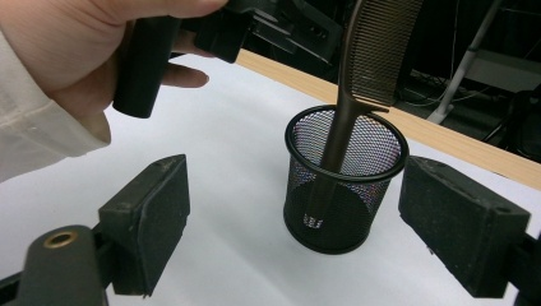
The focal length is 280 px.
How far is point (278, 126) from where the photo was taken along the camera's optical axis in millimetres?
379

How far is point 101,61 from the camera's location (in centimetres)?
13.7

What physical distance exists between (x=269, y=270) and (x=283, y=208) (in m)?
0.06

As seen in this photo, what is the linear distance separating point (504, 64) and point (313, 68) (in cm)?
87.9

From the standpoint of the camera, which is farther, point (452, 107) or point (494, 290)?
point (452, 107)

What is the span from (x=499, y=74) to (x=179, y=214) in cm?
168.3

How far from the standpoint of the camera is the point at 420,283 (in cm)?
22.2

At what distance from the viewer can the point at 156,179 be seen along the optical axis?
7.5 centimetres

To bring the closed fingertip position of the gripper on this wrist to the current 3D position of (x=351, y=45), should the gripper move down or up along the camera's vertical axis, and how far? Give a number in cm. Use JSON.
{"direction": "up", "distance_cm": 6.9}

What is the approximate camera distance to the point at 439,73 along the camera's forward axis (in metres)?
1.73

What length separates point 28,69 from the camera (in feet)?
0.40

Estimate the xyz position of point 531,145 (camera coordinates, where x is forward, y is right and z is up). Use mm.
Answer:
(734, 696, 17)

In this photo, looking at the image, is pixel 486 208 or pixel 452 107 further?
pixel 452 107

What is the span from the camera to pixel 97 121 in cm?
16.4

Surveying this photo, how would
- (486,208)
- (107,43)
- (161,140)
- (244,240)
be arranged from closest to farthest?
1. (486,208)
2. (107,43)
3. (244,240)
4. (161,140)

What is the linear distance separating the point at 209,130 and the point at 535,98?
848 millimetres

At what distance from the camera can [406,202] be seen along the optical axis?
8.9 centimetres

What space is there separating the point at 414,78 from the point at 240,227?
200.1 cm

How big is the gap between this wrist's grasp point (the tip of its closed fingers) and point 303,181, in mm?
93

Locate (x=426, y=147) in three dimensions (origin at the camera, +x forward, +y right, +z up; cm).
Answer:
(35.1, 19.9, 0.7)

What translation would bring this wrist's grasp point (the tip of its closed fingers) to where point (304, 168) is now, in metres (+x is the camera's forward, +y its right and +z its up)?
(0.077, 0.015, -0.005)

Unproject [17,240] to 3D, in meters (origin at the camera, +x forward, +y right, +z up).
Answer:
(0.242, -0.222, -0.077)

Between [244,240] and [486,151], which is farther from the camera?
[486,151]

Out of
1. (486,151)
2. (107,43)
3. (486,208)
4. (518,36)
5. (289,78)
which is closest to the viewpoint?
(486,208)

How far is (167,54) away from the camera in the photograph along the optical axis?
165 mm

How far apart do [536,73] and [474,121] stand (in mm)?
377

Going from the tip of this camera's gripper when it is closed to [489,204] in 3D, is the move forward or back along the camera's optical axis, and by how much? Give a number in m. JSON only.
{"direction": "back", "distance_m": 0.050}
